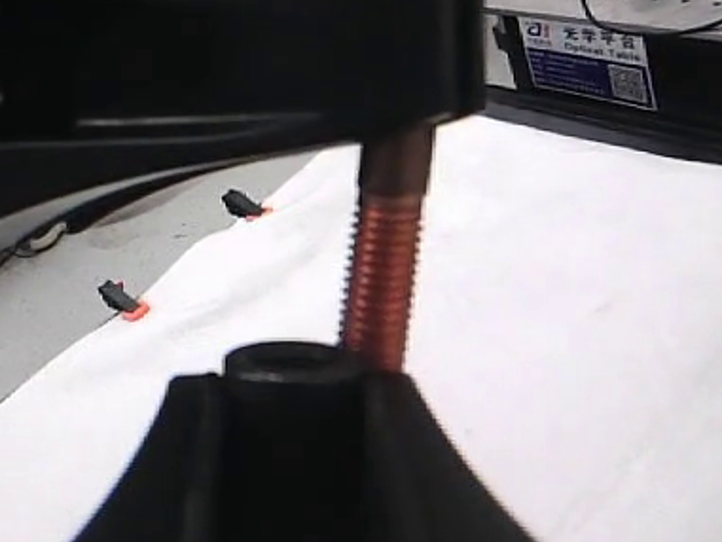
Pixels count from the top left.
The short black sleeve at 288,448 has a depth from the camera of 10.6 centimetres.
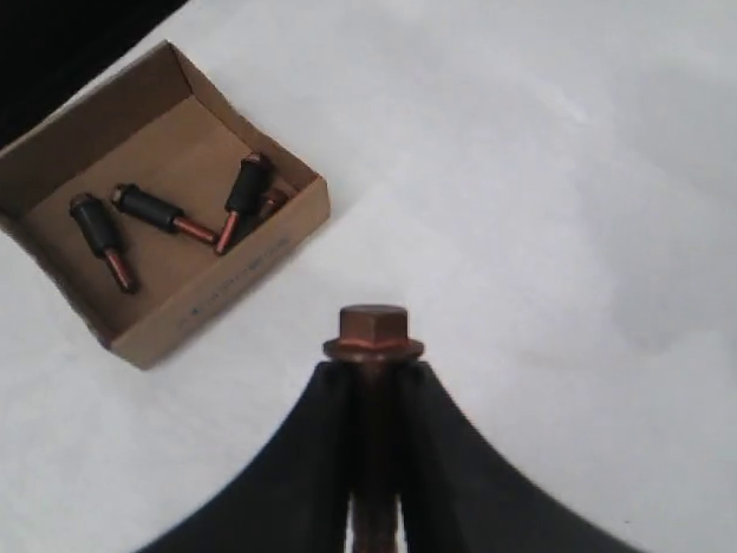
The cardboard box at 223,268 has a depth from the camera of 31.0 centimetres.
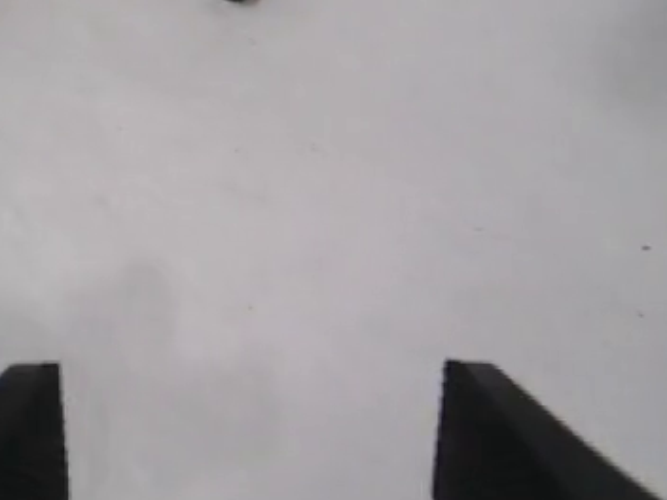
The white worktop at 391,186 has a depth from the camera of 29.5 centimetres.
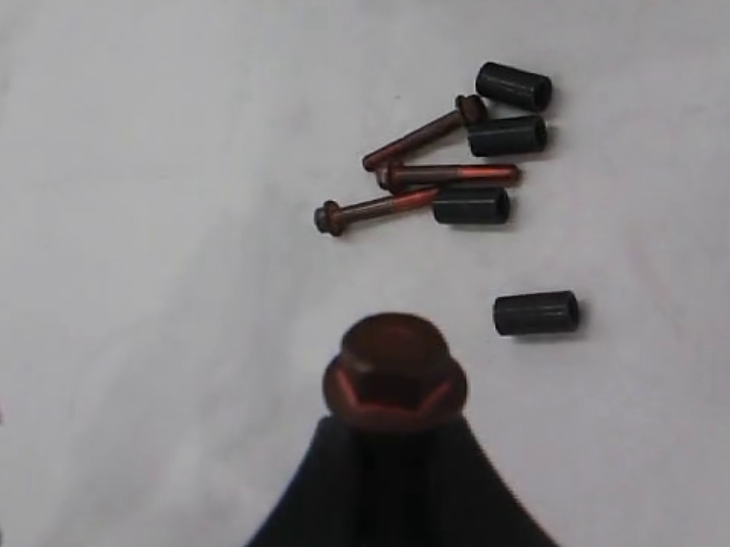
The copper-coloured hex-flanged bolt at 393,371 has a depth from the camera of 9.4 centimetres.
